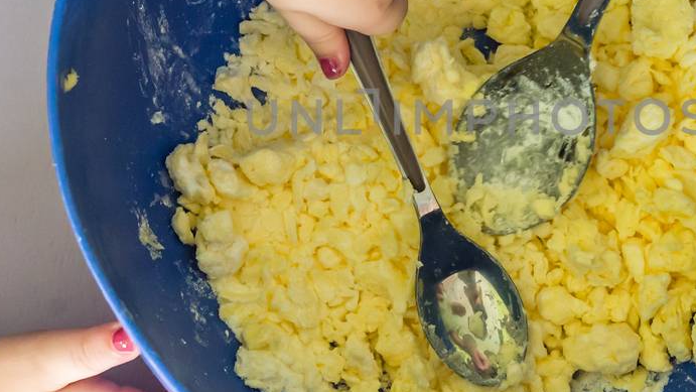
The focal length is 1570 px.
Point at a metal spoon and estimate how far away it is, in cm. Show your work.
Location: (449, 259)
Edge pixels: (350, 30), (501, 381)
Apparent size = sqrt((501 - 350)^2 + (381 - 30)^2) = 382 px
Actual size: about 13.0 cm
Distance from the camera = focal length * actual size / apparent size = 1570 * 13.0 / 382 = 53.4 cm
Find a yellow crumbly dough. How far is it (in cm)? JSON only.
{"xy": [568, 270], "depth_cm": 55.0}
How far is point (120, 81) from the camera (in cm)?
51.3
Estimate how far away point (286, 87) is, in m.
0.561
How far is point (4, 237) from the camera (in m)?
0.559
